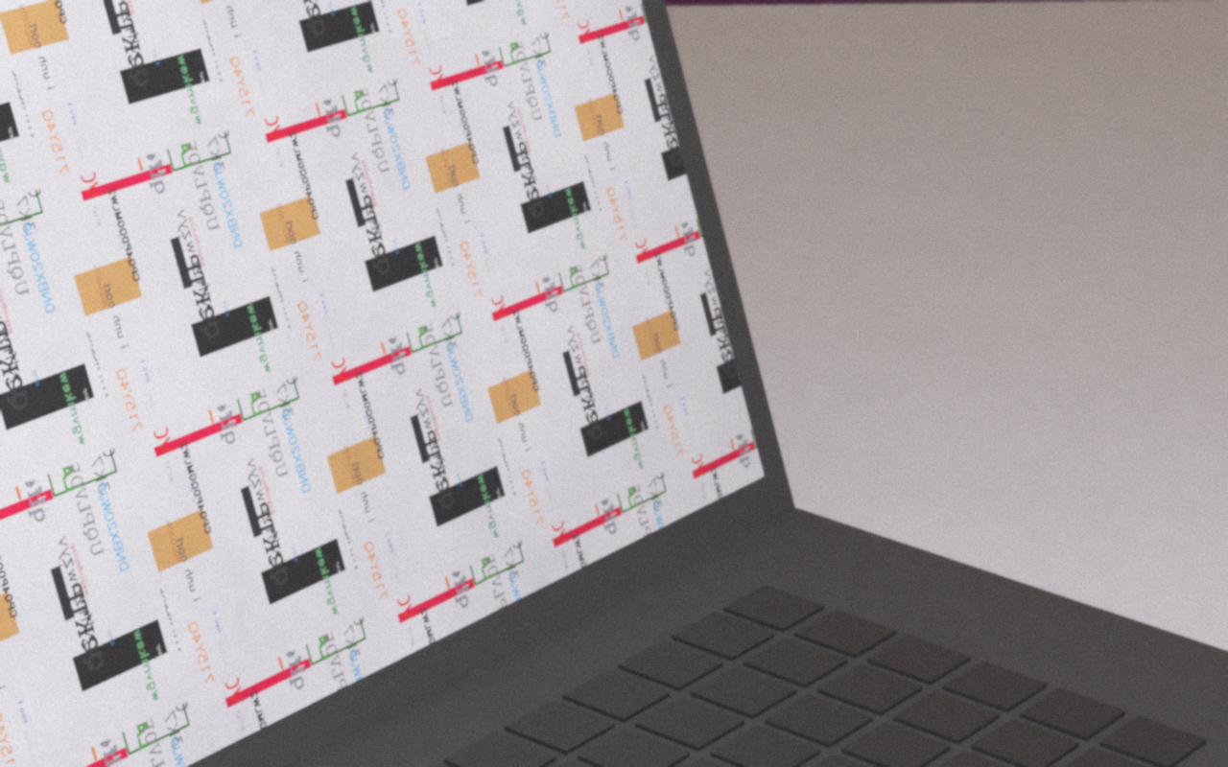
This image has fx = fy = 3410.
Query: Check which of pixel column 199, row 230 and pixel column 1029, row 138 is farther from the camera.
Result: pixel column 1029, row 138
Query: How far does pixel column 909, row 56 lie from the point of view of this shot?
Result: roughly 121.3cm
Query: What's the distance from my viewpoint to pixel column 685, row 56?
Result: roughly 120.2cm
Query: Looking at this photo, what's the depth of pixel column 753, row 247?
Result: roughly 101.4cm
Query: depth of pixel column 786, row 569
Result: roughly 77.2cm
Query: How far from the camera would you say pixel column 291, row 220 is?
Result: roughly 69.2cm
